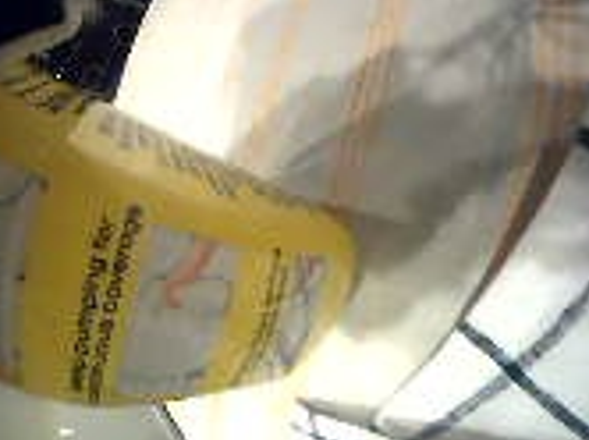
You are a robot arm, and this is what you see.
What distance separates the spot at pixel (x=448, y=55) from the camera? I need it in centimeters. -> Estimated at 7.2 centimeters.
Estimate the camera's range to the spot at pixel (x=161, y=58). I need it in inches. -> The camera is 14.0 inches from the spot at pixel (x=161, y=58).
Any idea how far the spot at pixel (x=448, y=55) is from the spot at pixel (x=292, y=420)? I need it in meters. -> They're about 0.169 meters apart.
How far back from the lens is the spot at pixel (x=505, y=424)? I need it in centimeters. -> 4.8 centimeters, roughly.
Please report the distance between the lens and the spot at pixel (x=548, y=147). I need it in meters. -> 0.051 meters from the camera.
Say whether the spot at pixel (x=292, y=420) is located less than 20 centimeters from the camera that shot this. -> Yes
